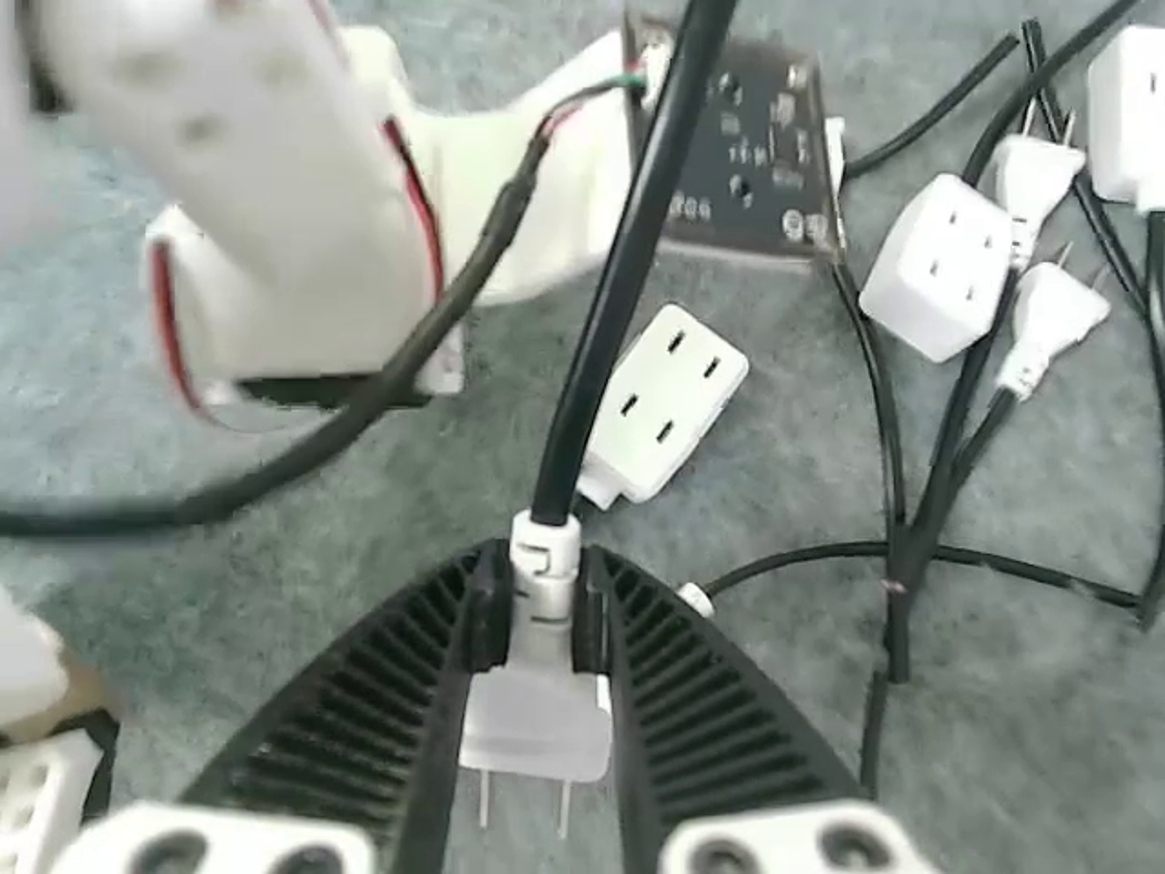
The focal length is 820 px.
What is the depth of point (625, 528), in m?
0.241
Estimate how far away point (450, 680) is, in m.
0.100
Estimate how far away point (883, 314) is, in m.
0.235
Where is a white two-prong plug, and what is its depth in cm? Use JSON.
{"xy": [532, 716], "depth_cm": 13.1}
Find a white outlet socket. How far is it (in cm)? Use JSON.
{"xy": [665, 401], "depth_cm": 21.9}
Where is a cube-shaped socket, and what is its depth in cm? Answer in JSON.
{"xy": [938, 264], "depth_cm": 22.6}
